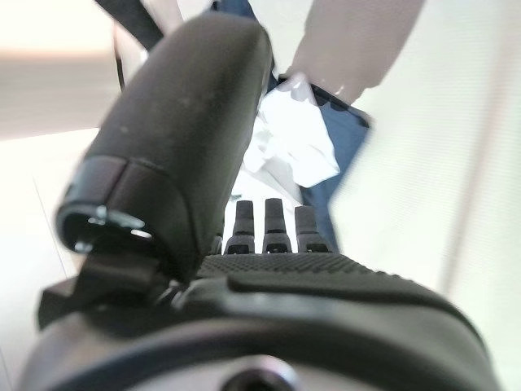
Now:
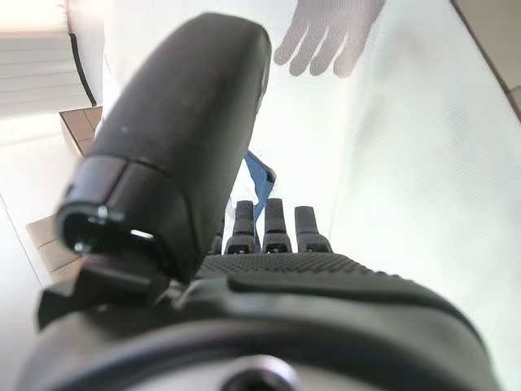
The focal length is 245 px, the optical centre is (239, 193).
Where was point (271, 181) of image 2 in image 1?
[358, 129]
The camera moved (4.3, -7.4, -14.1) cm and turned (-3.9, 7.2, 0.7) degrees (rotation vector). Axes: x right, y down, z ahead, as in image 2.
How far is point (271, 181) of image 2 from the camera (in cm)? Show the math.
In image 1: (358, 129)
Lens distortion: small
Corrected for the turn = (358, 129) rotated by (3.9, -7.2, -0.7) degrees = (323, 113)
Parallax in y = 113 − 181 = -68 px
Pixels from centre = 113 − 193 = -80 px
Depth = (focal length × move down − pixels from centre × move ahead) / parallax = (245 × (-7.4) − (-80) × (-14.1)) / (-68) = (-1813 − 1128) / (-68) = -2941 / (-68) = 43.2 cm
